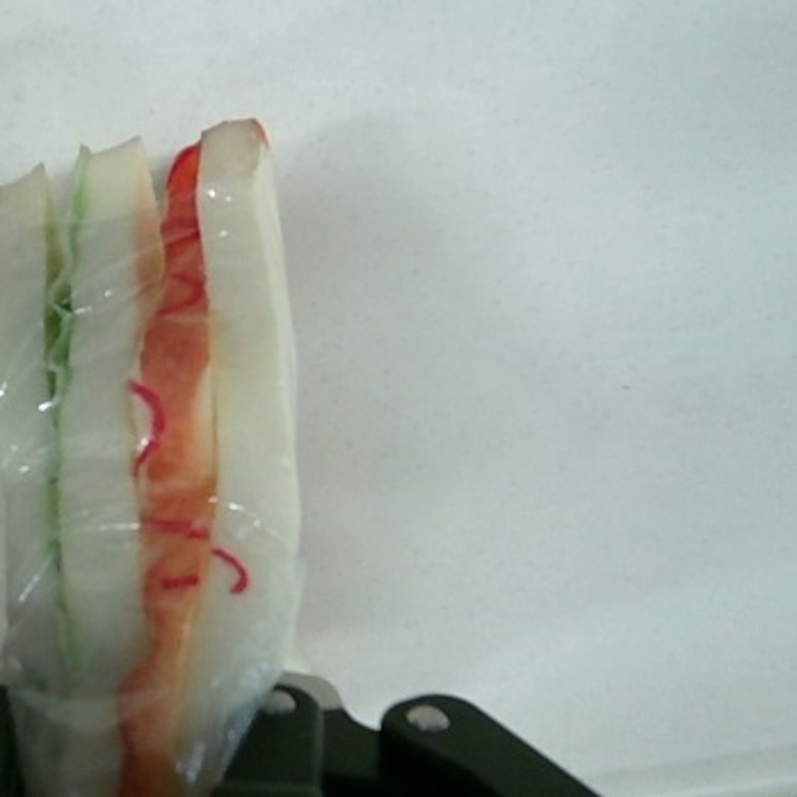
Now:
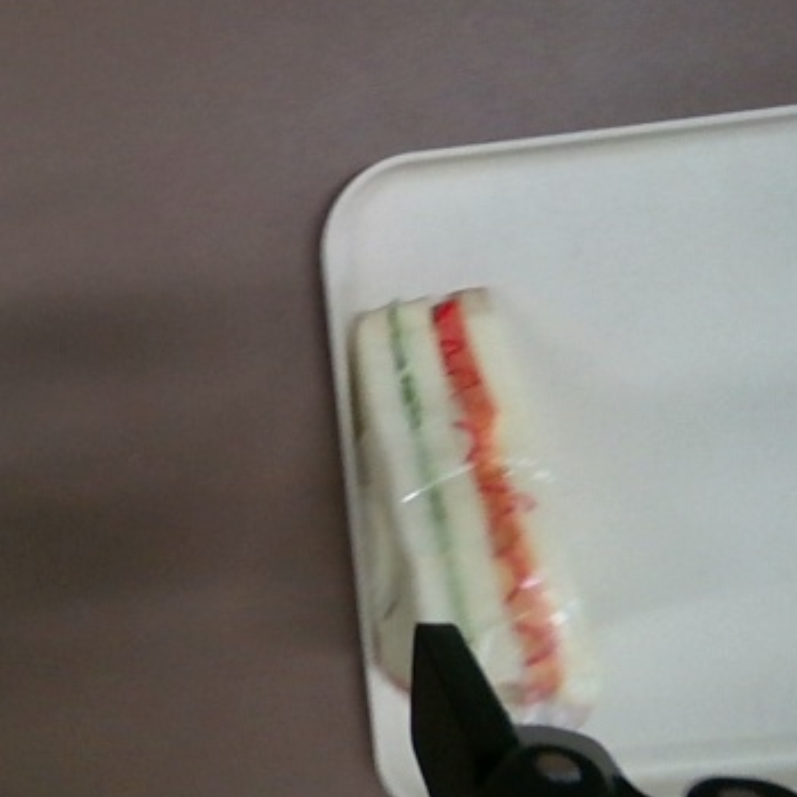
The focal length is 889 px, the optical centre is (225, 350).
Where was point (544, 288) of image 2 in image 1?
[173, 111]
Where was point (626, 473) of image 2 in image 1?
[337, 409]
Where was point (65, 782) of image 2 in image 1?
out of view
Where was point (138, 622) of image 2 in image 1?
out of view
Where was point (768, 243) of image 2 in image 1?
[538, 15]
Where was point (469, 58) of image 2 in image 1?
out of view
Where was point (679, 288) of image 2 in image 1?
[396, 101]
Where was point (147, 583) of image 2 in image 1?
out of view
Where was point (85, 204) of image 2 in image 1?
out of view
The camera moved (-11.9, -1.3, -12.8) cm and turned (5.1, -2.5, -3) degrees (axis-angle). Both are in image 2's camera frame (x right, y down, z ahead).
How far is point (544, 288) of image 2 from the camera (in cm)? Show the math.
Match in image 1: (173, 111)
Lens distortion: small
With the camera's turn undone = (173, 111) rotated by (-5.1, 2.5, 3) degrees = (223, 193)
Shift in x = 223 - 544 = -321 px
Pixels from centre = 223 - 225 = -2 px
Depth = (focal length * move right - pixels from centre * move ahead) / shift = (889 * (-11.9) - (-2) * (-12.8)) / (-321) = (-10579.1 - 25.6) / (-321) = -10604.7 / (-321) = 33.0 cm
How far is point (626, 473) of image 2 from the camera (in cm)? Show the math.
Match in image 1: (337, 409)
Lens distortion: small
With the camera's turn undone = (337, 409) rotated by (-5.1, 2.5, 3) degrees = (373, 497)
Shift in x = 373 - 626 = -253 px
Pixels from centre = 373 - 225 = 148 px
Depth = (focal length * move right - pixels from centre * move ahead) / shift = (889 * (-11.9) - 148 * (-12.8)) / (-253) = (-10579.1 - (-1894.4)) / (-253) = -8684.7 / (-253) = 34.3 cm
